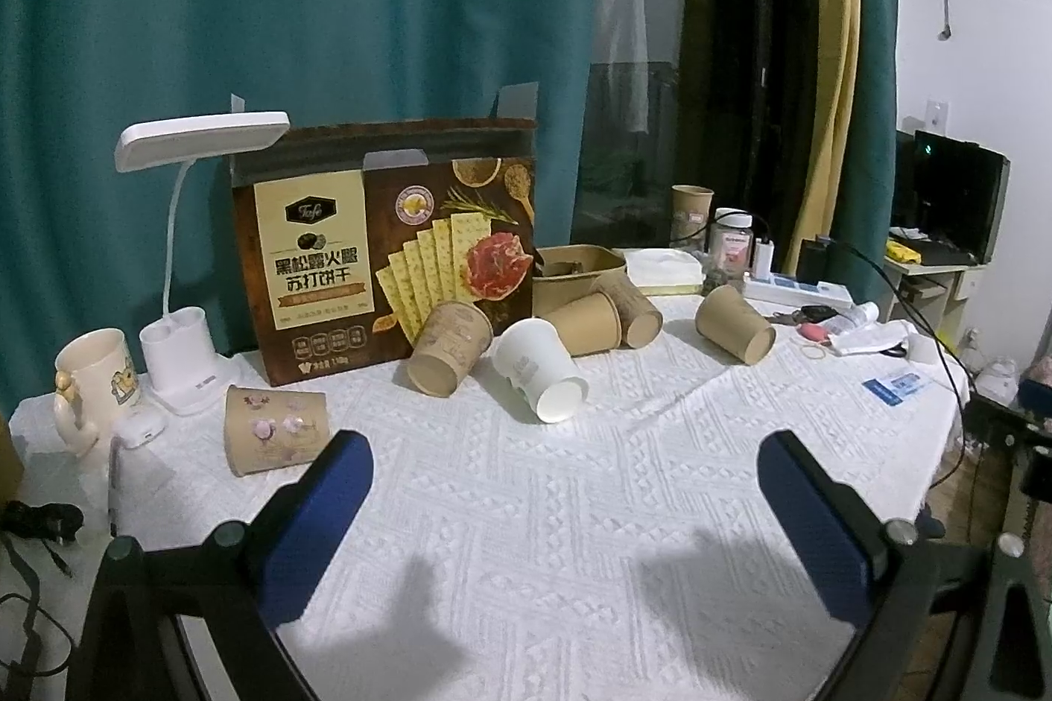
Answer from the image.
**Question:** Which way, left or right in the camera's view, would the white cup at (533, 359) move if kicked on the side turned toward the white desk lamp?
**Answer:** right

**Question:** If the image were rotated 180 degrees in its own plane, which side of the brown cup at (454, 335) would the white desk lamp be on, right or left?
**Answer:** right

